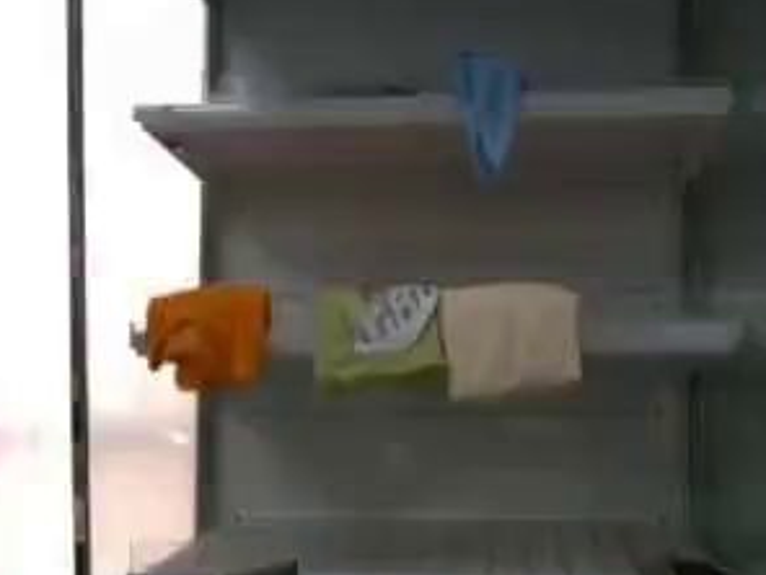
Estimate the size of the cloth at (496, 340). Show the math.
True span ≈ 18.7 cm
Edge pixels: (446, 346), (577, 333)
Apparent span = sqrt((577 - 446)^2 + (346 - 333)^2) = 132 px
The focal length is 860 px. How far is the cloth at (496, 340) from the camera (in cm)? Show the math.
Depth = focal length * true span / apparent span = 860 * 18.7 / 132 = 121.8 cm
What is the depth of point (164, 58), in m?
1.857
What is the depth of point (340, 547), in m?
1.412
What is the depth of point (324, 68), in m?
1.664
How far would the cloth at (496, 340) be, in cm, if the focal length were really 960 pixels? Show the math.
Depth = focal length * true span / apparent span = 960 * 18.7 / 132 = 136.0 cm
